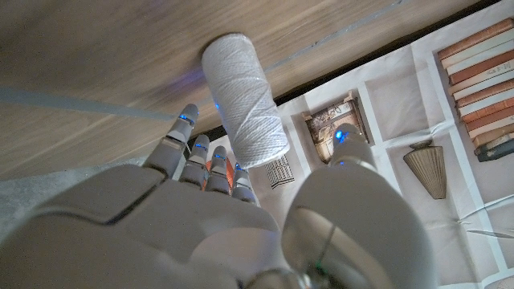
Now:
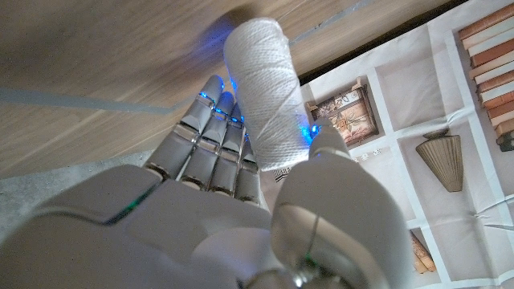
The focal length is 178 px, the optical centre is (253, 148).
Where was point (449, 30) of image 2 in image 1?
[429, 51]
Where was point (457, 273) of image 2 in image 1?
[443, 277]
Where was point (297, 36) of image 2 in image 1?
[296, 52]
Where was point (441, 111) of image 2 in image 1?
[425, 124]
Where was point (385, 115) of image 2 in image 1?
[374, 126]
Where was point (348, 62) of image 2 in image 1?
[341, 76]
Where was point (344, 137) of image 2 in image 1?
hidden
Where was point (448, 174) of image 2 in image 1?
[433, 182]
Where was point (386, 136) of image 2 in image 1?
[376, 146]
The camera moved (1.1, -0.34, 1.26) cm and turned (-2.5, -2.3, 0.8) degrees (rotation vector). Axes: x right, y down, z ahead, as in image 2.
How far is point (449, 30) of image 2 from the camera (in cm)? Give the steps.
Same point in image 1: (429, 51)
Lens distortion: small, but non-square pixels can throw off triangulation
Depth by eye ≈ 35.0 cm
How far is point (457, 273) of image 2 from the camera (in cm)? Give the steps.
Same point in image 1: (443, 277)
Lens distortion: small, but non-square pixels can throw off triangulation
Depth by eye ≈ 41.5 cm
